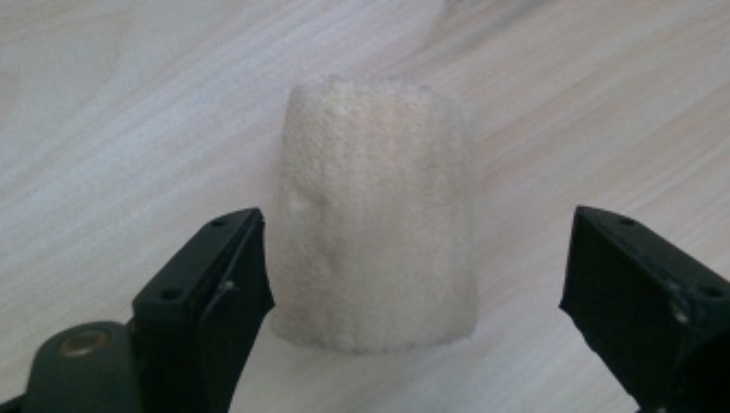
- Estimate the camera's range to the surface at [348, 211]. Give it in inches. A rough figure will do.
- 5 inches
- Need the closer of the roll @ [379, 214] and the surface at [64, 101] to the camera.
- The roll @ [379, 214]
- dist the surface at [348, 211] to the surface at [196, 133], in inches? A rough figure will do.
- 3 inches
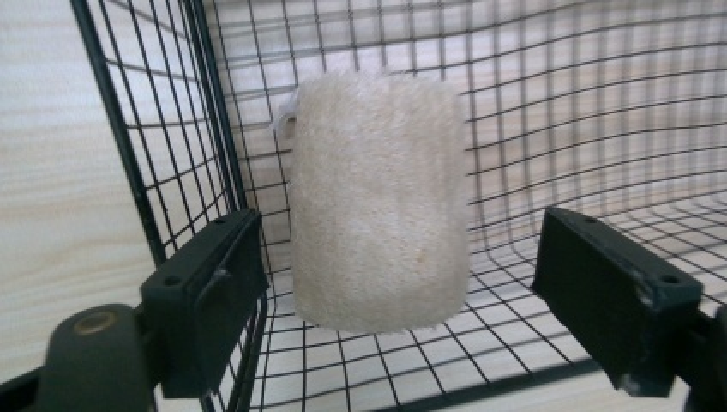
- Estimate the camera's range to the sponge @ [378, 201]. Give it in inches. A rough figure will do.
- 4 inches
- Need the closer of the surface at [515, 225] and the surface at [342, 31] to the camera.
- The surface at [342, 31]
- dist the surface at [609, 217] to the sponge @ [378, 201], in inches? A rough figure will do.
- 6 inches
